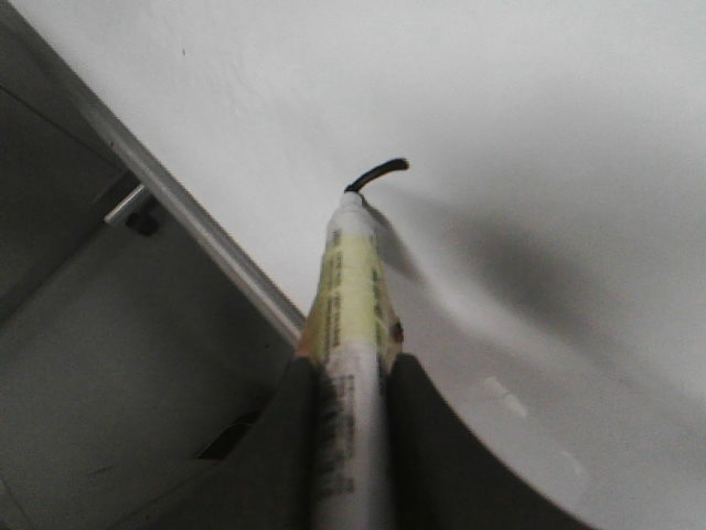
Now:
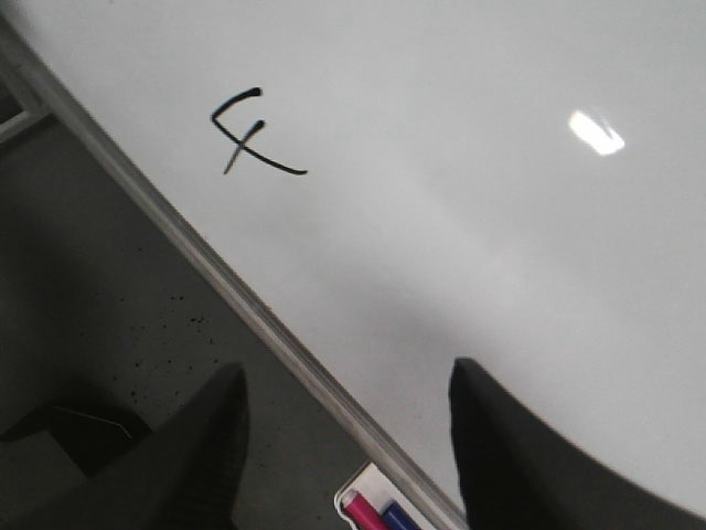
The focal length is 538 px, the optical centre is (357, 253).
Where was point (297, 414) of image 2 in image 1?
hidden
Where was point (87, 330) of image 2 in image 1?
[259, 341]
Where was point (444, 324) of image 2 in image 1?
out of view
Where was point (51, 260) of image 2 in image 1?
[220, 273]
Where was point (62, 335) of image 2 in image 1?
[237, 347]
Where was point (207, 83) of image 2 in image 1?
[313, 141]
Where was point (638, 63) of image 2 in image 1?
out of view
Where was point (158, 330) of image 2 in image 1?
hidden
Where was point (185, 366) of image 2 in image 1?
hidden
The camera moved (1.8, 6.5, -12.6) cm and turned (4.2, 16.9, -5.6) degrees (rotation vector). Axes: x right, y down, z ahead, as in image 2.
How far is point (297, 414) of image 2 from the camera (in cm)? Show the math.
Match in image 1: hidden, so can't triangulate
Depth by eye ≈ 106.1 cm
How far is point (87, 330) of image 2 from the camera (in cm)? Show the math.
Match in image 1: (259, 341)
Lens distortion: small
Without the rotation = (259, 341) rotated by (-4.2, -16.9, 5.6) degrees = (66, 375)
Disparity in y = 375 - 330 = 45 px
Pixels from centre = 375 - 253 = 122 px
Depth = (focal length × move down - pixels from centre × move ahead) / disparity = (538 × 6.5 - 122 × (-12.6)) / 45 = (3497 - (-1537.2)) / 45 = 5034.2 / 45 = 111.9 cm
